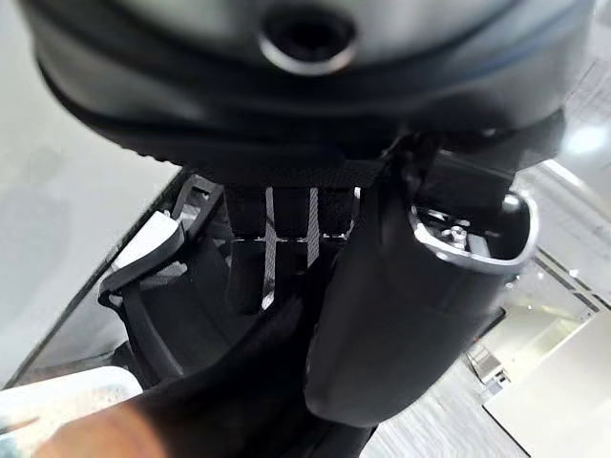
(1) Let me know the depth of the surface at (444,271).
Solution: 2.6 inches
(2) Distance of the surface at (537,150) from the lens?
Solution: 2.6 inches
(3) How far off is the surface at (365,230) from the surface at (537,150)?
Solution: 1.7 inches
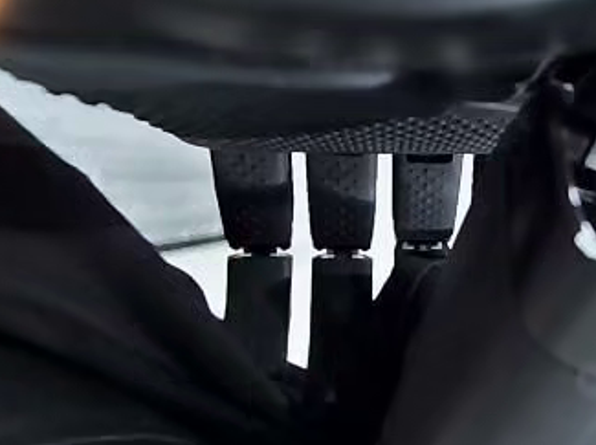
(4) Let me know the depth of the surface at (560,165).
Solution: 2.4 inches
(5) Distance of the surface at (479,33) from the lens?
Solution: 2.1 inches
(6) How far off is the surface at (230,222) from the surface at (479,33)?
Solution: 4.0 inches
